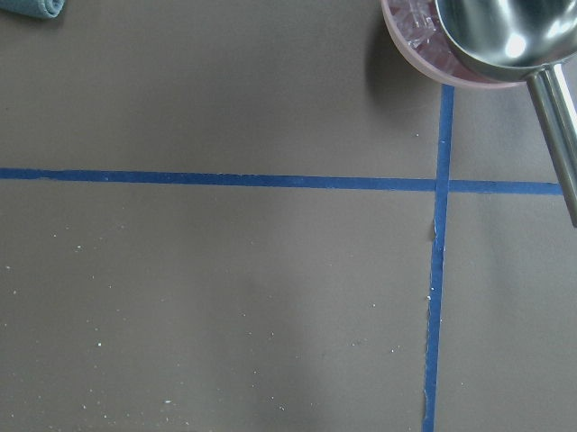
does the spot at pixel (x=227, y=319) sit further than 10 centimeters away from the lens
Yes
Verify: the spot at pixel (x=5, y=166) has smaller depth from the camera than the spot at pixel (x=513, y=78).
No
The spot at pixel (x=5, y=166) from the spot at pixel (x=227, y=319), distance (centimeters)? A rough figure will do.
24 centimeters
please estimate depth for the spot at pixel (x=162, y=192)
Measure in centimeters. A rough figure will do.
36 centimeters
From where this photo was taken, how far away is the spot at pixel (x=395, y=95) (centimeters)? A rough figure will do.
35 centimeters
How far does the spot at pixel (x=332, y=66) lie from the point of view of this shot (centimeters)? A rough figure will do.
35 centimeters
